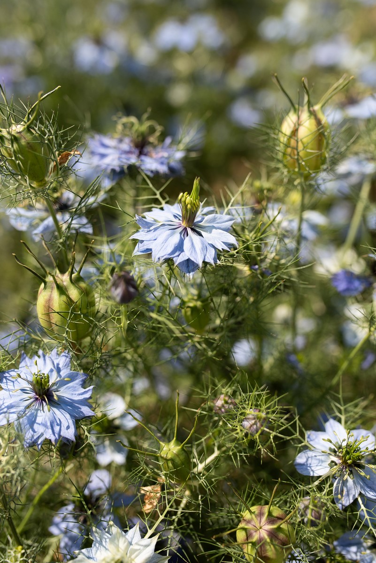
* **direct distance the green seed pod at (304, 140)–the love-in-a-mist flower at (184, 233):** 0.068 meters
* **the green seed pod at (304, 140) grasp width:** 0.019 meters
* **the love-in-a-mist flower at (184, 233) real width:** 0.035 meters
